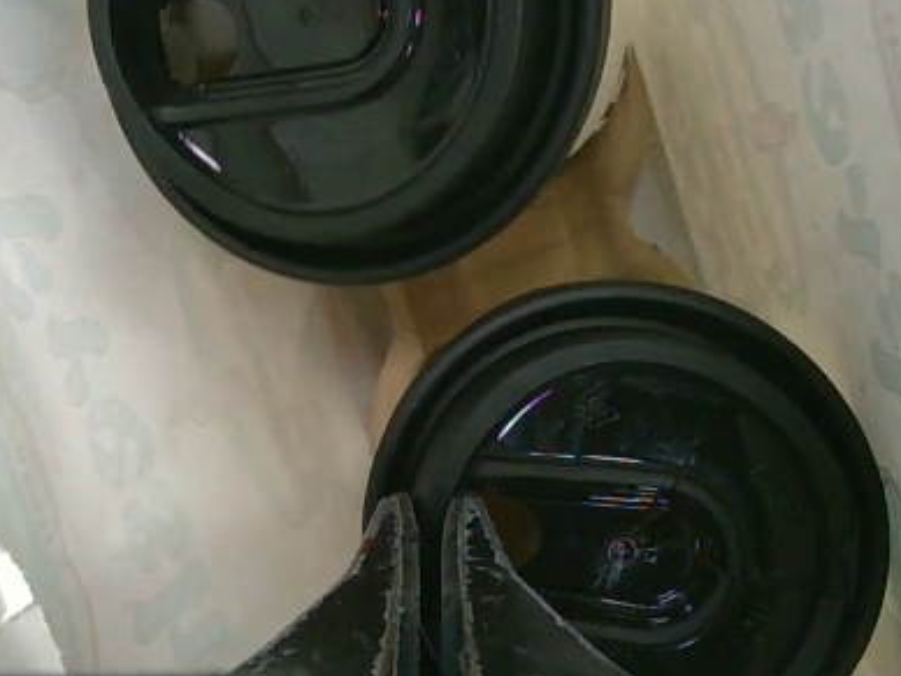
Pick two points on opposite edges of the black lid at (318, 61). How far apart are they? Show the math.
Physical size ≈ 8.8 cm
Endpoints: (98, 61), (602, 61)
Apparent size = 602 - 98 = 504 px
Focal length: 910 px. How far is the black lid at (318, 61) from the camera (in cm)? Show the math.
Distance = focal length * physical size / apparent size = 910 * 8.8 / 504 = 15.9 cm
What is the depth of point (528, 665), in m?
0.08
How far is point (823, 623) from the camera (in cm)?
14.5
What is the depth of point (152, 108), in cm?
16.2
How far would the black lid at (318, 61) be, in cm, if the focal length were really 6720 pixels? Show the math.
Distance = focal length * physical size / apparent size = 6720 * 8.8 / 504 = 117.3 cm
